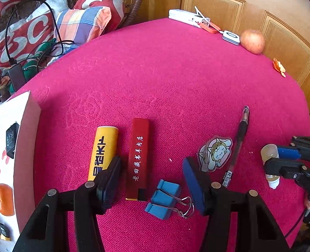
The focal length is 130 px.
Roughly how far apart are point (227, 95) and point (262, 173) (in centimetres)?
12.4

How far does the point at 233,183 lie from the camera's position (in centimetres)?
11.4

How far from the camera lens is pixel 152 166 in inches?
4.86

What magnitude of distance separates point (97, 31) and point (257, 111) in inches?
15.99

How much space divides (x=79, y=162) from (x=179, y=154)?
10.4 centimetres

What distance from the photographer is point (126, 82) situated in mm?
182

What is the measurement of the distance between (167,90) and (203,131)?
72 millimetres

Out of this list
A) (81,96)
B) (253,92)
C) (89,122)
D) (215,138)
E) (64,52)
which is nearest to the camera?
(215,138)

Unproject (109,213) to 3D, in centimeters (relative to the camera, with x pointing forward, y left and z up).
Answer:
(9.7, 4.0, -7.8)

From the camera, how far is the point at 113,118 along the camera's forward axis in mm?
149

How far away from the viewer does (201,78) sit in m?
0.196

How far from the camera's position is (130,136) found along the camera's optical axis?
13.9cm

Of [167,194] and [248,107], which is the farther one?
[248,107]

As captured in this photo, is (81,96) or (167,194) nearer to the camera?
(167,194)

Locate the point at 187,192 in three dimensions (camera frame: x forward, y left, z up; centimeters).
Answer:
(11.1, -3.0, -6.1)

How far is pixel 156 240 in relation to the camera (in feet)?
0.282

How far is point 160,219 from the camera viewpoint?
97 millimetres
